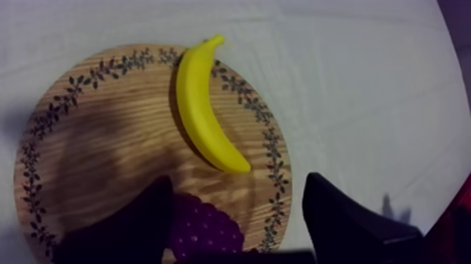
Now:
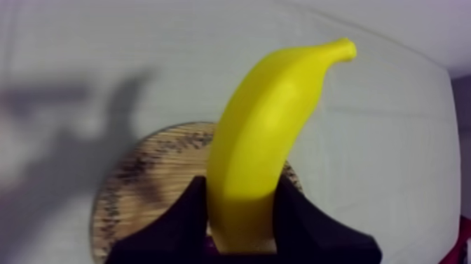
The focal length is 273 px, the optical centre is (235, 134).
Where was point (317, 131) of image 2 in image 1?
[278, 36]
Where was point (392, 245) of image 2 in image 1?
[406, 170]
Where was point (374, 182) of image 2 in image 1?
[367, 93]
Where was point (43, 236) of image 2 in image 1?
out of view
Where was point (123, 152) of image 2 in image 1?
[36, 103]
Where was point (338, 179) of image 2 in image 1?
[318, 92]
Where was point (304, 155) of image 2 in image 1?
[265, 66]
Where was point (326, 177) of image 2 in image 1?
[302, 90]
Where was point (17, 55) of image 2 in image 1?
out of view
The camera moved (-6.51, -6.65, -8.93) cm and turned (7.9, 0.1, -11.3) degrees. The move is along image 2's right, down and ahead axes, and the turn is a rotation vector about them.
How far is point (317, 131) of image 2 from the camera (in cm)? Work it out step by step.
Match in image 1: (278, 36)
Lens distortion: too large to triangulate
Depth by eye ≈ 46.2 cm
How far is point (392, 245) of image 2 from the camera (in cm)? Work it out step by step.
Match in image 1: (406, 170)
Lens distortion: too large to triangulate
Depth by eye ≈ 50.4 cm
